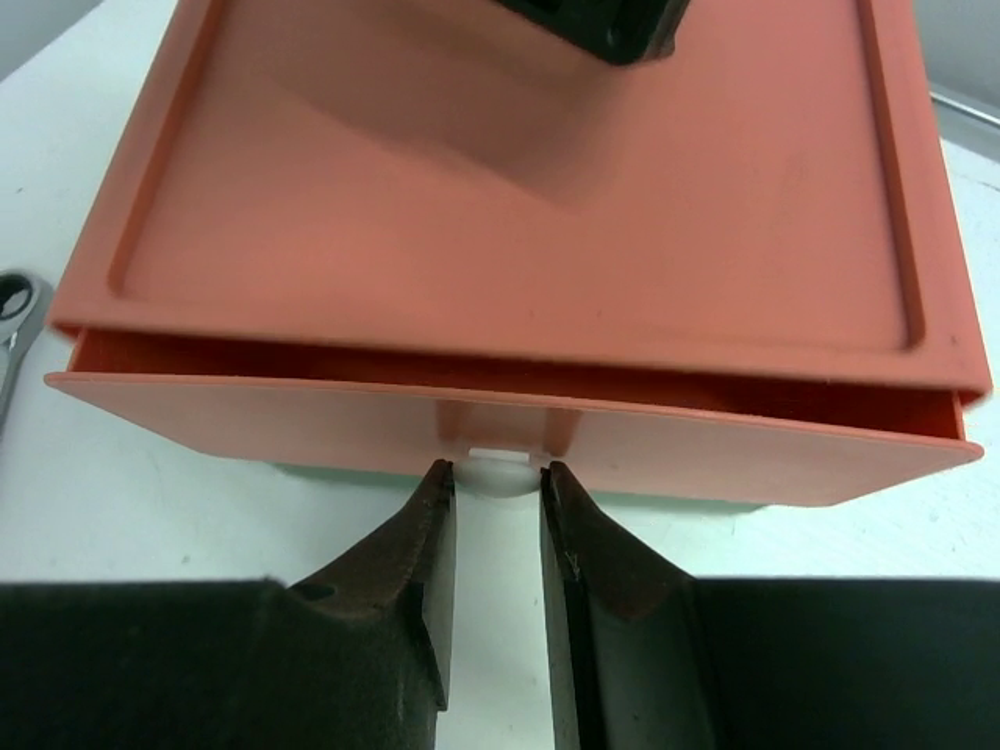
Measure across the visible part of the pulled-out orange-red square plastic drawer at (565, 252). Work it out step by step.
True size ≈ 18.2 cm
Opposite edges: (75, 252), (961, 252)
Size in the image = 961 - 75 = 886 px
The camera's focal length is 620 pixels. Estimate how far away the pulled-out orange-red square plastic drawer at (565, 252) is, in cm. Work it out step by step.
Distance = focal length * true size / size in the image = 620 * 18.2 / 886 = 12.7 cm
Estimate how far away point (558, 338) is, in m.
0.121
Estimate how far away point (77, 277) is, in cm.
12.5
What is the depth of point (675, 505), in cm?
25.1
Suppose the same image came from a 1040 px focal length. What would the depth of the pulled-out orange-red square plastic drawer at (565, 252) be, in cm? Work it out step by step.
Distance = focal length * true size / size in the image = 1040 * 18.2 / 886 = 21.4 cm
